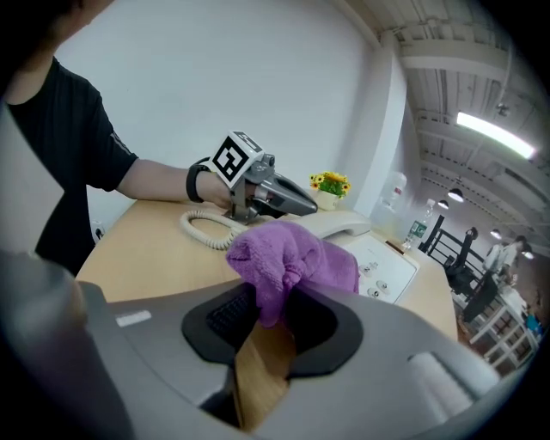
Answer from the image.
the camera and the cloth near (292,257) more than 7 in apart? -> No
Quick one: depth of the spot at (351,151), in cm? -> 108.8 cm
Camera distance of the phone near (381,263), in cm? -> 14.5 cm
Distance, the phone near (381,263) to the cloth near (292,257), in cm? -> 14.7 cm
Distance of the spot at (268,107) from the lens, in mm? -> 652 mm
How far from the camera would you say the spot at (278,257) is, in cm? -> 8.7 cm
